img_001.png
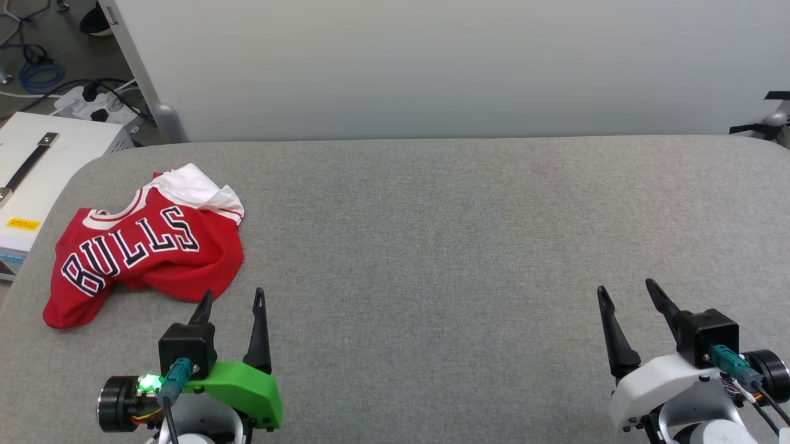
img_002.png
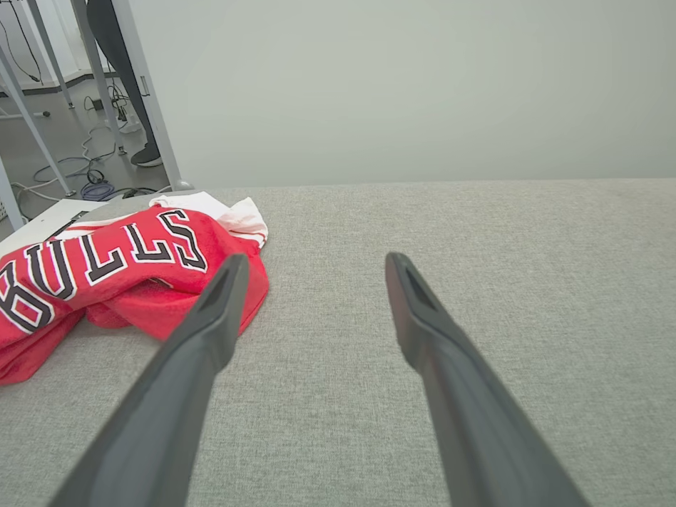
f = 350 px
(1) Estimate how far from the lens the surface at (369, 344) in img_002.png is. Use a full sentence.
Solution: Looking through the camera, the surface at (369, 344) in img_002.png is about 10.1 in away.
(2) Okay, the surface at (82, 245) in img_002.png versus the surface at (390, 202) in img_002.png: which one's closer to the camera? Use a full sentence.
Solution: Comparing how far the surface at (82, 245) in img_002.png and the surface at (390, 202) in img_002.png are from the camera, the nearer is the surface at (82, 245) in img_002.png.
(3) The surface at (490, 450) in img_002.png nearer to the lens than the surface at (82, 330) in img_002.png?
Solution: Yes
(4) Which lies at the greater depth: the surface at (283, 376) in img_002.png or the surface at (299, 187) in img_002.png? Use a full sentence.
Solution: Of the surface at (283, 376) in img_002.png and the surface at (299, 187) in img_002.png, the more distant from the viewpoint is the surface at (299, 187) in img_002.png.
